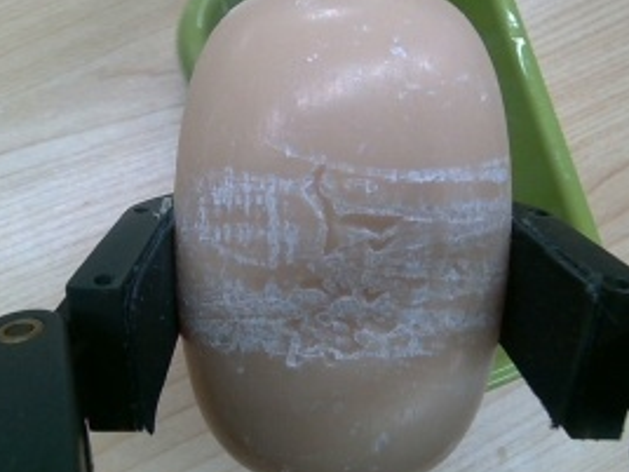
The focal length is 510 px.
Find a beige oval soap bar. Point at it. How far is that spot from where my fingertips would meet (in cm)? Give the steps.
Where the fingertips would meet: at (325, 259), depth ≈ 11.4 cm
Beige oval soap bar: at (341, 186), depth ≈ 6.7 cm
Forward = object depth - fingertip depth = 6.7 - 11.4 = -4.7 cm
Right of the fingertips ≈ -0.2 cm
Down from the fingertips ≈ -1.3 cm
Total distance = √(forward² + right² + down²) = √((-4.7)² + (-0.2)² + (-1.3)²) = 4.9 cm
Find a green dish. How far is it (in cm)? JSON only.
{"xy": [550, 193], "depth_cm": 14.6}
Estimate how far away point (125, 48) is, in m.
0.164
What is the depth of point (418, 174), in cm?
6.7
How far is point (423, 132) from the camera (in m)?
0.067
